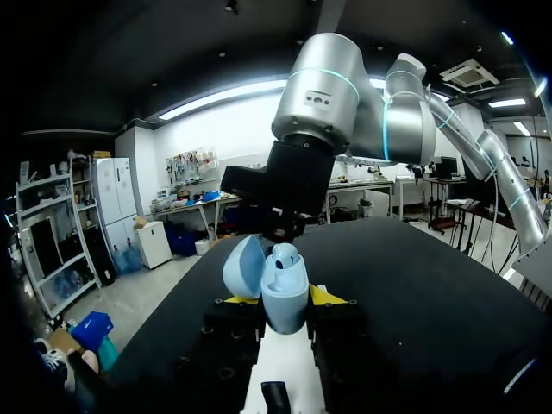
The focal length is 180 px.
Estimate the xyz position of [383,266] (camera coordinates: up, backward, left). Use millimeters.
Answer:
(-104, -341, -202)

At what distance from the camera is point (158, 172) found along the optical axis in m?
3.01

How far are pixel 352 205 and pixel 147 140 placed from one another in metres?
4.26

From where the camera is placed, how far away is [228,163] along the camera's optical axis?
2.95 meters

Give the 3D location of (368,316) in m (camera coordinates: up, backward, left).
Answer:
(-0.138, -0.207, -0.110)

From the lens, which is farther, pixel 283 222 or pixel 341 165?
pixel 341 165

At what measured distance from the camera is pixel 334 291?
11.69 inches

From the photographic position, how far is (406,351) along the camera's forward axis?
13.9cm

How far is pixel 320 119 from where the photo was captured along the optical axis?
155mm

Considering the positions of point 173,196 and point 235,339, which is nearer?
point 235,339

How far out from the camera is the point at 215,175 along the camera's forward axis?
2.99 meters

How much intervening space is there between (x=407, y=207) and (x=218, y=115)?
403.7cm

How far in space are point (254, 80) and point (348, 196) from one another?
2.52 metres

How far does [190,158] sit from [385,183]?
3265mm

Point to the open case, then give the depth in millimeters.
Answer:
(276, 289), 89 millimeters

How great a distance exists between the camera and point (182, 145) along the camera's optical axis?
9.544 ft

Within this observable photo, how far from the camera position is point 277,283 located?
9.3cm

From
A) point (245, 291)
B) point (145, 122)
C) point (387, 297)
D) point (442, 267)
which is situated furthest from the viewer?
point (145, 122)
